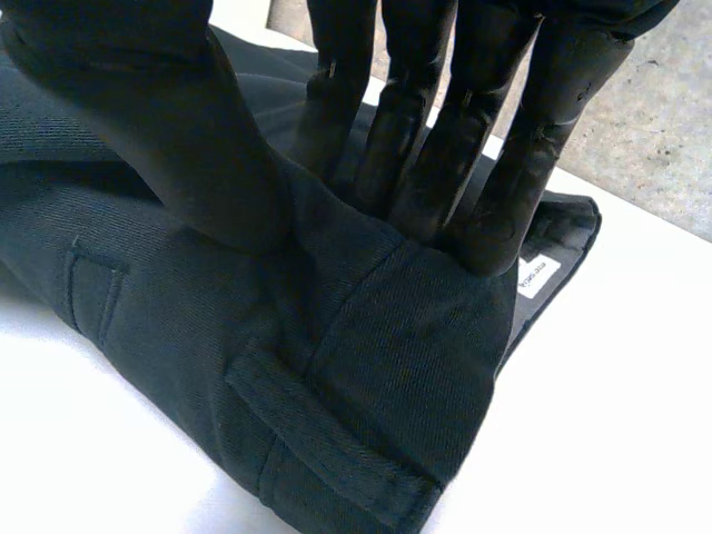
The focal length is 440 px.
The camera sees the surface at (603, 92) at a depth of 60.7 centimetres.
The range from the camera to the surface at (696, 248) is 52.8 centimetres.
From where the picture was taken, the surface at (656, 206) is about 60.4 centimetres away.
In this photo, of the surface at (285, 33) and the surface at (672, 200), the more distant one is the surface at (285, 33).
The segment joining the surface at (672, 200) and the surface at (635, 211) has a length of 6.0 centimetres.
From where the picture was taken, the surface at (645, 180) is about 60.4 centimetres away.
